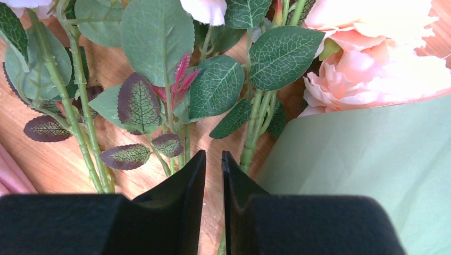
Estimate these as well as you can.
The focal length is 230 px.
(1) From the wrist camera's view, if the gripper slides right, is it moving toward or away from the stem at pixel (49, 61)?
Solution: away from
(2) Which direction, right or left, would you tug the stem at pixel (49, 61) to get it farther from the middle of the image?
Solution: left
